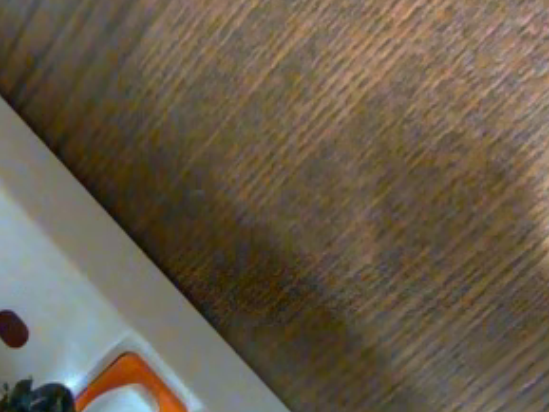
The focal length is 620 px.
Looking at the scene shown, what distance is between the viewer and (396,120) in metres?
0.104

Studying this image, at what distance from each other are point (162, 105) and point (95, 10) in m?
0.022

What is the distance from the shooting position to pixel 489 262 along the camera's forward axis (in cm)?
10.2

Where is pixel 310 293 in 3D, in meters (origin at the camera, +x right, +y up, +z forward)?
(0.007, -0.016, 0.116)

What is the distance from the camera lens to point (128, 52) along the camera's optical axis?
121 millimetres

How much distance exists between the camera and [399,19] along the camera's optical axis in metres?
0.100

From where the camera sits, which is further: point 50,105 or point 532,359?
point 50,105

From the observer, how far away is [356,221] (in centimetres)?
11.0

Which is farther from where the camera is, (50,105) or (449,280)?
(50,105)

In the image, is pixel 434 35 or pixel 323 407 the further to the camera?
pixel 323 407

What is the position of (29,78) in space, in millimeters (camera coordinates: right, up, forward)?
(-48, 26, 130)

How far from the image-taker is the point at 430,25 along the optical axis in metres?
0.099

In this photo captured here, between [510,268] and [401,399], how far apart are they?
0.106 feet

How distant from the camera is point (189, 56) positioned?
116 mm

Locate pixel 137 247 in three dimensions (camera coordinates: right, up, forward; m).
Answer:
(-0.026, -0.008, 0.122)

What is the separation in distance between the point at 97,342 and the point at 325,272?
0.132 feet

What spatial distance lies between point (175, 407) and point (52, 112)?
0.210 ft

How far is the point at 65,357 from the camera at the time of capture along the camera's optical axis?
0.106 metres

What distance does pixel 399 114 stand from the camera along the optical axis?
4.07 inches

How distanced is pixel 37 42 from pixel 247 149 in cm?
4.9

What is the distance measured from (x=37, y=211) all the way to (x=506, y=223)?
0.079 metres
